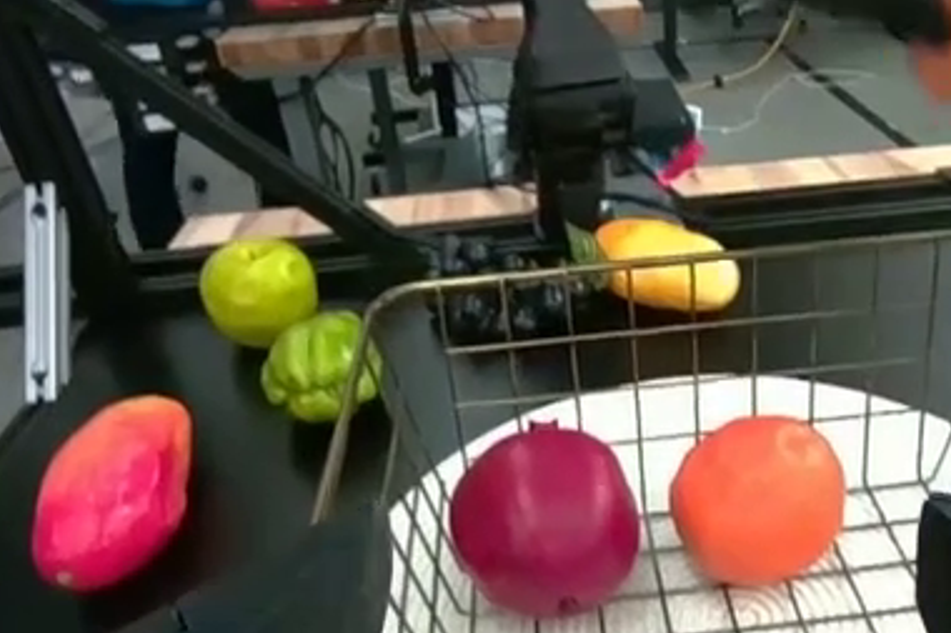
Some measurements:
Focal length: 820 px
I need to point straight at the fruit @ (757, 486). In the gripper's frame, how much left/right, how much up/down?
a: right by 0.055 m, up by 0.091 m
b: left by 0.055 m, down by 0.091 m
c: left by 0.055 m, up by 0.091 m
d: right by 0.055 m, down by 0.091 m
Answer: d
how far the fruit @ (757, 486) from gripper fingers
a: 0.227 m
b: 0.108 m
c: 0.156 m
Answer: a
